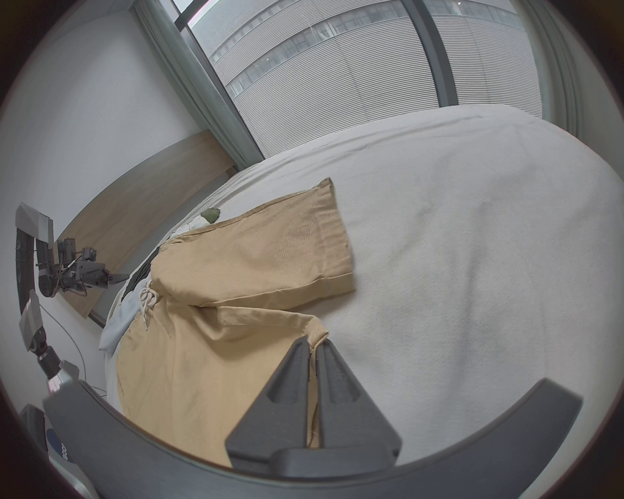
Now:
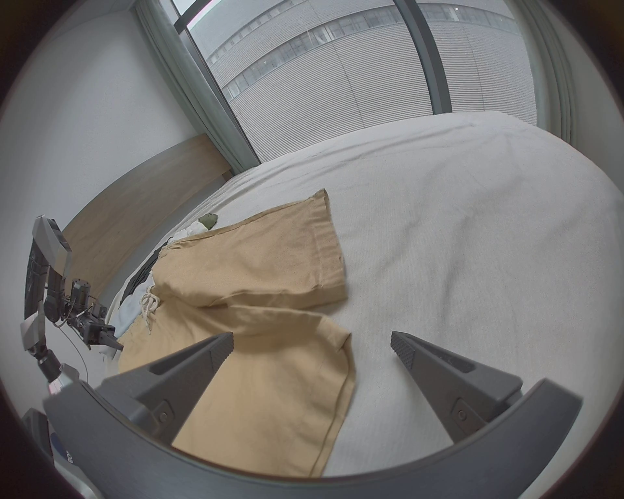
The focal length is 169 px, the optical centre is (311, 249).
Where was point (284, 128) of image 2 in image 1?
[289, 123]
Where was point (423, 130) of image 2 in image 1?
[430, 121]
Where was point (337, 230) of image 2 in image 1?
[343, 218]
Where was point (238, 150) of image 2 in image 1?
[242, 146]
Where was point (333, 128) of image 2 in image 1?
[338, 122]
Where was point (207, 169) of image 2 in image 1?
[211, 166]
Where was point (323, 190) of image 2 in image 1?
[328, 179]
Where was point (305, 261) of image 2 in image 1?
[309, 250]
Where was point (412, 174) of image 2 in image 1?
[422, 162]
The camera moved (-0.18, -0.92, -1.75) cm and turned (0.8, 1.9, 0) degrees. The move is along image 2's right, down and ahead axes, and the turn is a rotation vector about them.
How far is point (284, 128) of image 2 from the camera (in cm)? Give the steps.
In image 1: (289, 123)
Lens distortion: too large to triangulate
Depth ≈ 106.1 cm
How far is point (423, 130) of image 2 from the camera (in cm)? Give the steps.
In image 1: (430, 121)
Lens distortion: too large to triangulate
Depth ≈ 41.7 cm
